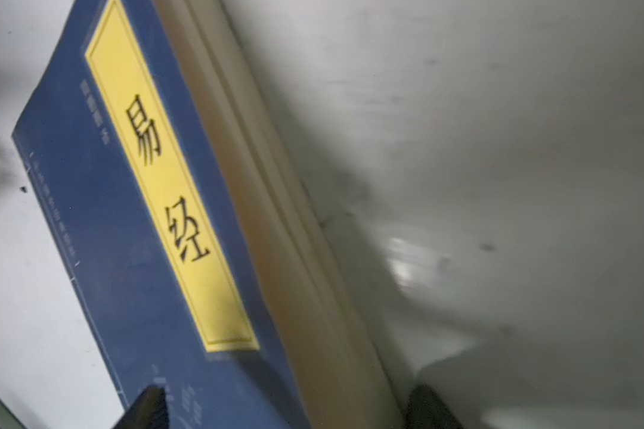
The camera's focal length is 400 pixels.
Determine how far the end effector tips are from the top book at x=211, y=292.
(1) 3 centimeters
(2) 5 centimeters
1
